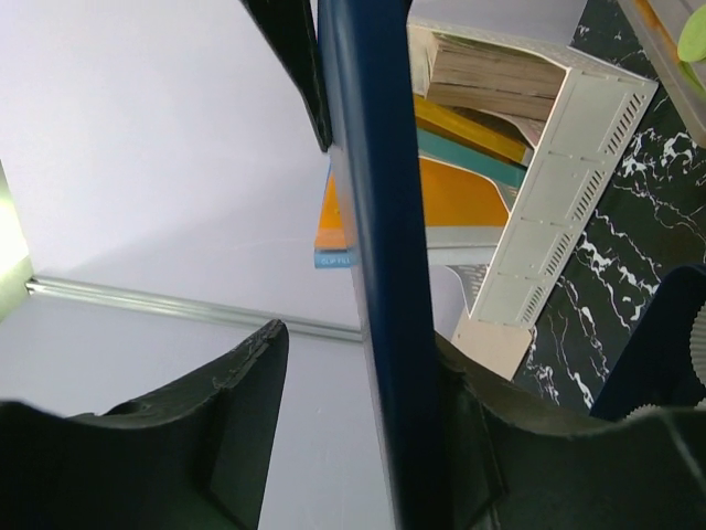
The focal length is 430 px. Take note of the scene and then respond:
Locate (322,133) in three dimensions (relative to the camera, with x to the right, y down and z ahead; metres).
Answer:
(-0.013, -0.053, 0.168)

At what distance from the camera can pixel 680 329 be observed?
302 millimetres

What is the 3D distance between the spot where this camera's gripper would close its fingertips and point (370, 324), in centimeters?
6.0

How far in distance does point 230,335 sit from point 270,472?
31.5 centimetres

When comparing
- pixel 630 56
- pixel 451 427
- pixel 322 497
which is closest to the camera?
pixel 451 427

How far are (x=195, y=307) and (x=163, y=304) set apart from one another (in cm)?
6.9

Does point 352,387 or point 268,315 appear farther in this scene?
point 268,315

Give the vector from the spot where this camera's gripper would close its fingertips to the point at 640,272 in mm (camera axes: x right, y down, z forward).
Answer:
(267, -16, 246)

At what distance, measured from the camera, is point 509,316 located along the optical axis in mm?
583

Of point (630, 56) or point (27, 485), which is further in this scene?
point (630, 56)

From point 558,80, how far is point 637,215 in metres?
0.210

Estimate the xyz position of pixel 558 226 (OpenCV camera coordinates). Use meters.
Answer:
(0.239, -0.049, 0.502)

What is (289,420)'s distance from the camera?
2.536ft

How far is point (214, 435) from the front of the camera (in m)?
0.077

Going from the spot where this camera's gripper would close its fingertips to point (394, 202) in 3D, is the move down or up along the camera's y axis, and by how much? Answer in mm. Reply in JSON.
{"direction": "up", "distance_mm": 32}

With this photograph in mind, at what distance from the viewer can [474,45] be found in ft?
1.681

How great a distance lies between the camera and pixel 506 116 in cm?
53.1

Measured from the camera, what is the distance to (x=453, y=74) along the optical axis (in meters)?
0.520

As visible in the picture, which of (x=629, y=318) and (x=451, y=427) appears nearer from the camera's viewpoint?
(x=451, y=427)

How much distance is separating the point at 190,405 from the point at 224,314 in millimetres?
895

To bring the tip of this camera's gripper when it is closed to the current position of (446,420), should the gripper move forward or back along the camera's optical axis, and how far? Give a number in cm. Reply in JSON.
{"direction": "back", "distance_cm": 5.1}

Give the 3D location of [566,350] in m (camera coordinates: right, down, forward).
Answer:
(0.247, 0.095, 0.499)

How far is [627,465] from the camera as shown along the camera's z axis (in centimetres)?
4.1

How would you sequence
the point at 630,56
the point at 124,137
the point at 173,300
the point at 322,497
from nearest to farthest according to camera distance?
the point at 630,56 < the point at 322,497 < the point at 124,137 < the point at 173,300

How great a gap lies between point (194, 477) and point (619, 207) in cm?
48.9

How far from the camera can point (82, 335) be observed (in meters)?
0.861

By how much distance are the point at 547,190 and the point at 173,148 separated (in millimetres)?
608
